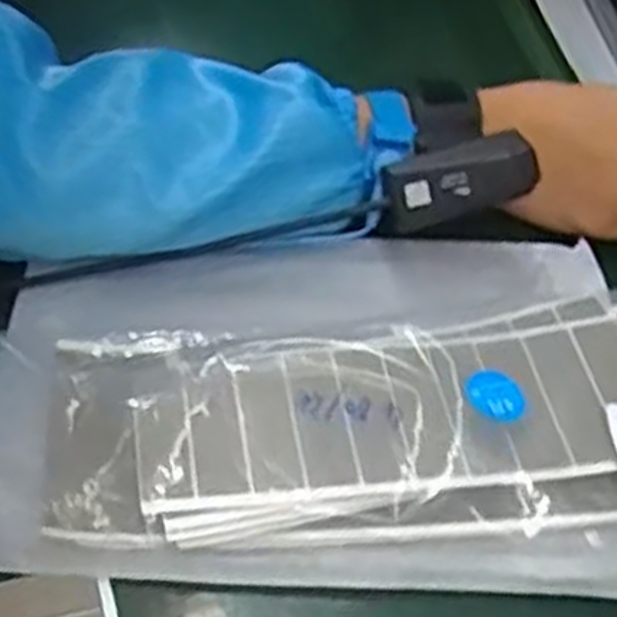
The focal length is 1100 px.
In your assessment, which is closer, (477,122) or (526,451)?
(526,451)

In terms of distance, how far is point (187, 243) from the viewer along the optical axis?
519 mm

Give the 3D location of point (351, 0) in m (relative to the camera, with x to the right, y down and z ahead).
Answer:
(0.030, -0.216, 0.766)

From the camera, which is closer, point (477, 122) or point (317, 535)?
point (317, 535)

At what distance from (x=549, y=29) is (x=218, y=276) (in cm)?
36.5

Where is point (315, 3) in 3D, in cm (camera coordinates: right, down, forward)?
(0.5, -21.1, 75.5)

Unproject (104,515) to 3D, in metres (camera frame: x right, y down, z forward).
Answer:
(-0.076, 0.077, 0.410)

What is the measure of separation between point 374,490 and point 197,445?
72mm

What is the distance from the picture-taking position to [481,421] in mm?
454

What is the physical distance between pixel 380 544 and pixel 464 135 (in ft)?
0.706

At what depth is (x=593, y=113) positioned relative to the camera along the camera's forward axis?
0.537 metres

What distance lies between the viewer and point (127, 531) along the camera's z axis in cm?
42.7

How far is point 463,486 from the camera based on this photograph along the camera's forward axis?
44.1 cm

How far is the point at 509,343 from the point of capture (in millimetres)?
499

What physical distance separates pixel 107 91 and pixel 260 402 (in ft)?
0.558

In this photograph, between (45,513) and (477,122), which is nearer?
(45,513)

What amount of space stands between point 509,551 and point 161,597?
13.6 cm

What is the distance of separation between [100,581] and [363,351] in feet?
0.477

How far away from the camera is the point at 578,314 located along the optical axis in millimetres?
512

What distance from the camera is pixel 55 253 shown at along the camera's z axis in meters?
0.517

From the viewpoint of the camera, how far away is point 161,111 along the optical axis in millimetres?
518
